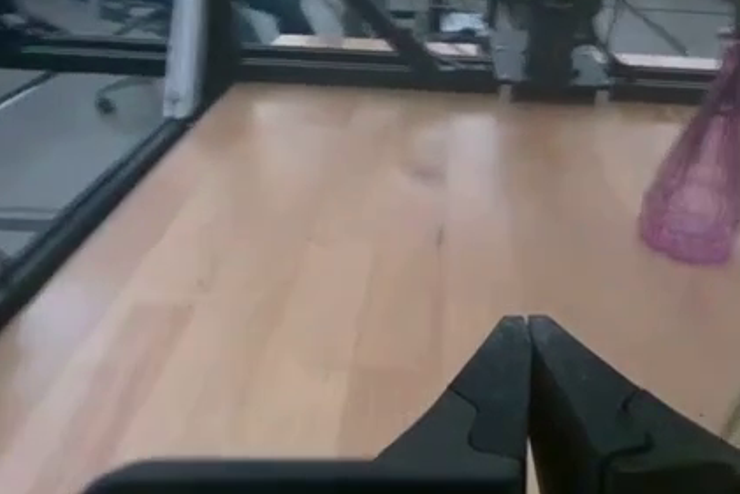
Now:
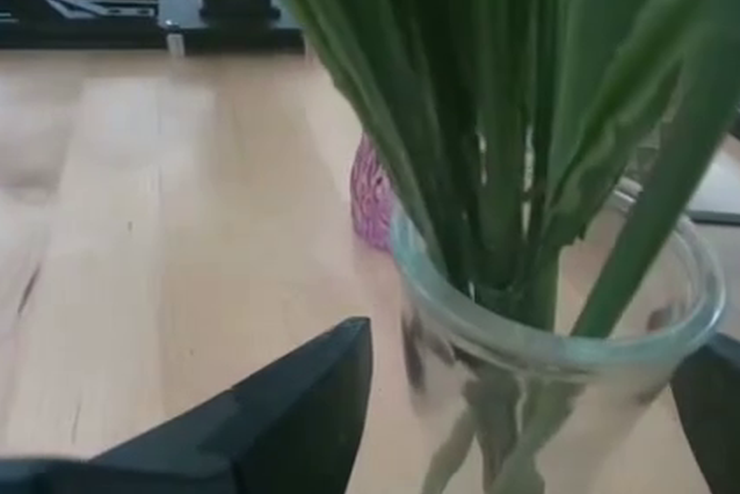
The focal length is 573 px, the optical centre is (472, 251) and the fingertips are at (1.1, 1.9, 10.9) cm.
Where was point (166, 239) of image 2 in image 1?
[513, 221]
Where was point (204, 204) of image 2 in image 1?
[531, 203]
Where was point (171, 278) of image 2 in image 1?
[519, 245]
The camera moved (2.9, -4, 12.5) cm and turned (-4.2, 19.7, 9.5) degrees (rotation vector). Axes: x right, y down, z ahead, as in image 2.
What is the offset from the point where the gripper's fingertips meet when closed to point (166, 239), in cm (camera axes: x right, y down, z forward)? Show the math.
Same point in image 1: (513, 221)
Lens distortion: small
Without the rotation = (513, 221) rotated by (4.2, -19.7, -9.5) degrees = (303, 187)
Disparity in x = 303 - 166 = 137 px
Pixels from centre = 303 - 472 = -169 px
Depth = (focal length * move right - pixels from centre * move ahead) / disparity = (573 * 2.9 - (-169) * 12.5) / 137 = (1661.7 - (-2112.5)) / 137 = 3774.2 / 137 = 27.5 cm
Right of the camera = (x - centre x) * depth / focal length = (166 - 472) * 27.5 / 573 = -14.7 cm
Down from the camera = (y - centre y) * depth / focal length = (239 - 251) * 27.5 / 573 = -0.6 cm
Offset = (right, down, depth) - fingertips = (-14.7, -0.6, 27.5) - (1.1, 1.9, 10.9) = (-15.8, -2.5, 16.6) cm
Between the fingers? no
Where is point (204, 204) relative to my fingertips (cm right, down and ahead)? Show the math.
Same point in image 1: (531, 203)
Lens distortion: small
Without the rotation = (531, 203) rotated by (4.2, -19.7, -9.5) degrees = (319, 166)
Disparity in x = 319 - 204 = 115 px
Pixels from centre = 319 - 472 = -153 px
Depth = (focal length * move right - pixels from centre * move ahead) / disparity = (573 * 2.9 - (-153) * 12.5) / 115 = (1661.7 - (-1912.5)) / 115 = 3574.2 / 115 = 31.1 cm
Right of the camera = (x - centre x) * depth / focal length = (204 - 472) * 31.1 / 573 = -14.5 cm
Down from the camera = (y - centre y) * depth / focal length = (204 - 251) * 31.1 / 573 = -2.6 cm
Offset = (right, down, depth) - fingertips = (-14.5, -2.6, 31.1) - (1.1, 1.9, 10.9) = (-15.6, -4.5, 20.2) cm
Between the fingers? no
